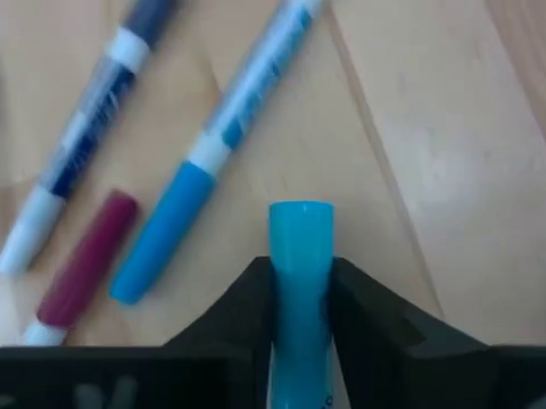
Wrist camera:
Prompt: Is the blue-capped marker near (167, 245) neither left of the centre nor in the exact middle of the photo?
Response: no

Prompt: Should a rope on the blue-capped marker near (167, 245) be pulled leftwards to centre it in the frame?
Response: no

